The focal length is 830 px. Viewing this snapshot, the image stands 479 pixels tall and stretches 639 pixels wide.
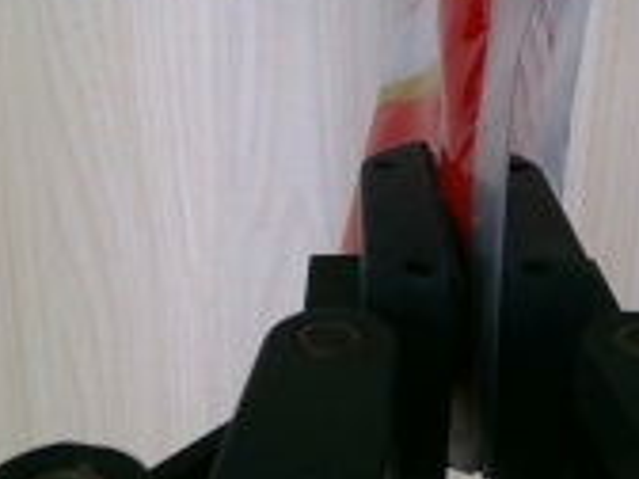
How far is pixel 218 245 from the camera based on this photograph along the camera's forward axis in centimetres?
41.3

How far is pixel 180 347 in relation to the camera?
17.19 inches

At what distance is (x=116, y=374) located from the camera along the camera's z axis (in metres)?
0.455

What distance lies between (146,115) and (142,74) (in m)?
0.020

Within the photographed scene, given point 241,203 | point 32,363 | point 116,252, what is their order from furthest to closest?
1. point 32,363
2. point 116,252
3. point 241,203

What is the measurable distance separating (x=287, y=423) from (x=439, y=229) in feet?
0.121

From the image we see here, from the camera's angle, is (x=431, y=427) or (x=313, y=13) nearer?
(x=431, y=427)

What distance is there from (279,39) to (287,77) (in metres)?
0.017

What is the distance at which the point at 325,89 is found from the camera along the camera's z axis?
37.3 cm

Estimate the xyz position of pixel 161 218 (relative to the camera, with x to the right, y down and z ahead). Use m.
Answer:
(-0.077, -0.011, 0.420)

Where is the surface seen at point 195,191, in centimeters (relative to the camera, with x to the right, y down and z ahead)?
(-5.9, -2.3, 40.9)

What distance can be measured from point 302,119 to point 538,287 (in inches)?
12.01

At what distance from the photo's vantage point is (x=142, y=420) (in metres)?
0.458

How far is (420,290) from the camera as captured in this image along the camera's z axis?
3.37 inches

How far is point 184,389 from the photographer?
1.453 feet

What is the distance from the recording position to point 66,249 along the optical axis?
1.454ft

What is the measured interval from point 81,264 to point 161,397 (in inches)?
3.22

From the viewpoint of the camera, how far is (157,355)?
0.442m

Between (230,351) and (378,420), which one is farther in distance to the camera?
(230,351)

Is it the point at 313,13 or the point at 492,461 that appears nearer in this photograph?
the point at 492,461

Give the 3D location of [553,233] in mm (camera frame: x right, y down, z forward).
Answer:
(27, -1, 93)

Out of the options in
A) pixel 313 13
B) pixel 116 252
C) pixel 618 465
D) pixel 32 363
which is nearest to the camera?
pixel 618 465

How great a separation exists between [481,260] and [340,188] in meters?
0.290
